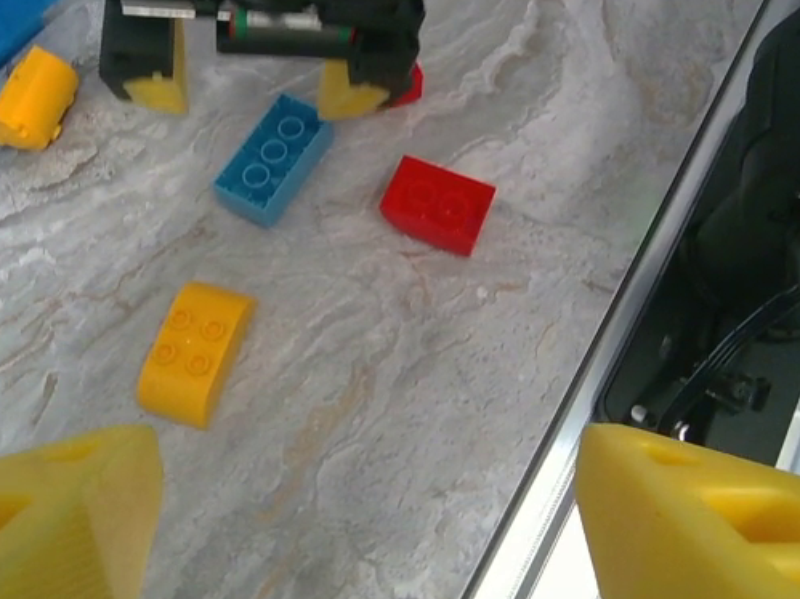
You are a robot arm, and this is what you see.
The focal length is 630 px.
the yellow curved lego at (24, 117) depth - 32.0 centimetres
